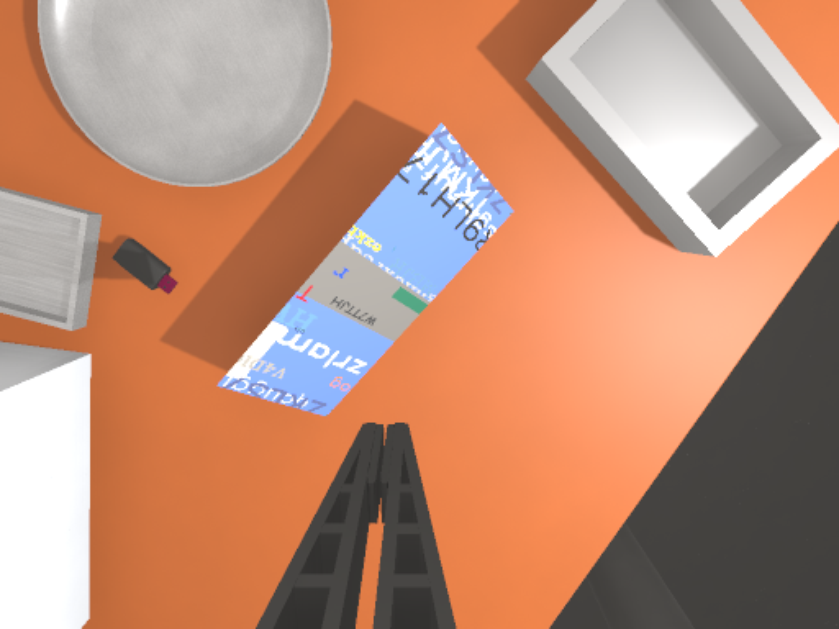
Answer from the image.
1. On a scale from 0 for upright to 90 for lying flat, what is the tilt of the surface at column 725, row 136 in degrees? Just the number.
90
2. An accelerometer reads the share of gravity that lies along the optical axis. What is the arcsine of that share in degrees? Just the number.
78
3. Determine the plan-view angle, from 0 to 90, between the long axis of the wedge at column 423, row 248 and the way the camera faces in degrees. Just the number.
40
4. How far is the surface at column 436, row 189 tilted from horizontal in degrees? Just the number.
42
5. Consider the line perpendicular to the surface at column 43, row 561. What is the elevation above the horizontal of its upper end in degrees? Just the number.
0
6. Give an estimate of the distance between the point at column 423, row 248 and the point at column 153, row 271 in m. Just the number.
0.139
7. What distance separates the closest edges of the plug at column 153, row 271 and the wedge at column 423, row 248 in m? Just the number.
0.053
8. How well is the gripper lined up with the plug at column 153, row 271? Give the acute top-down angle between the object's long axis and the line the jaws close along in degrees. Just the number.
41
